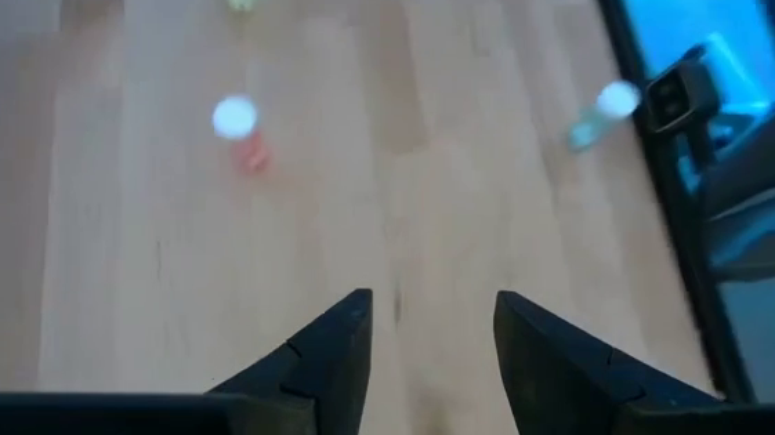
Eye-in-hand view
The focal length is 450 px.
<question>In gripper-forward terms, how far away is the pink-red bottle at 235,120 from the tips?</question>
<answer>20 cm</answer>
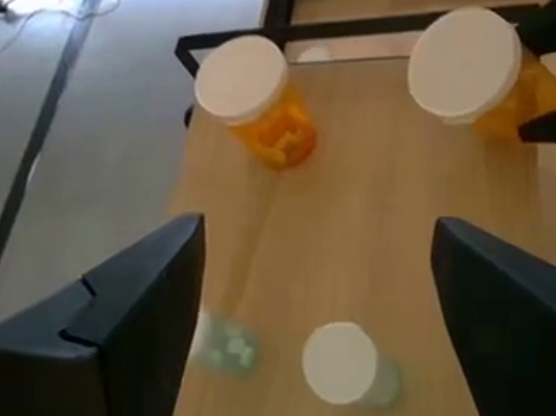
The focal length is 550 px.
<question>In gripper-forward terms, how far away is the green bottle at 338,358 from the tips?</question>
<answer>6 cm</answer>
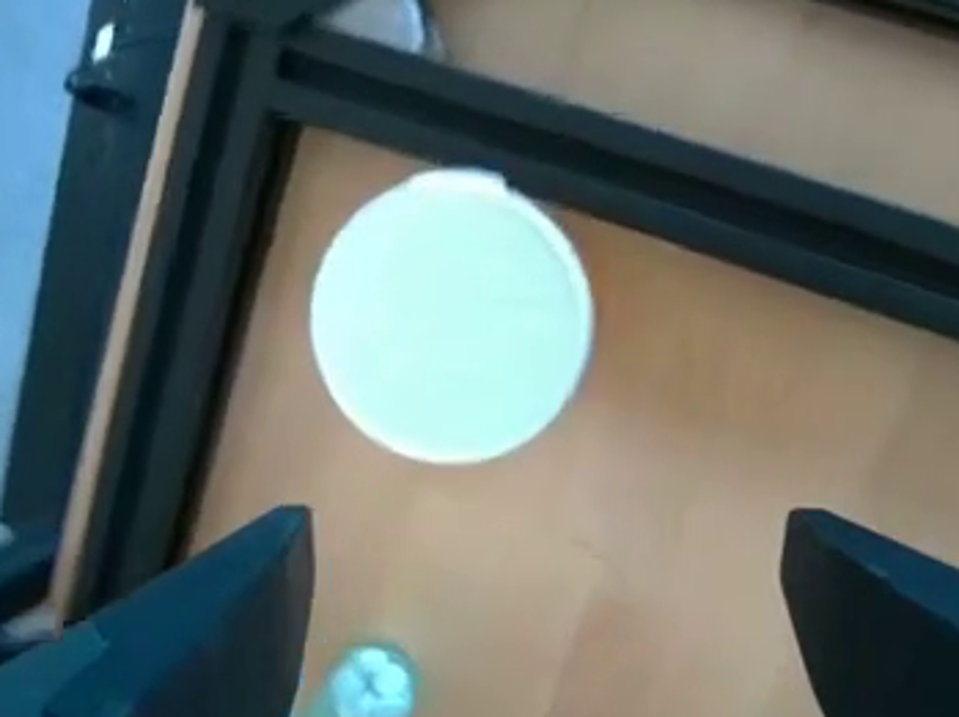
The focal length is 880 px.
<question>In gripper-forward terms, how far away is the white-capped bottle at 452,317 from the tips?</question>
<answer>4 cm</answer>
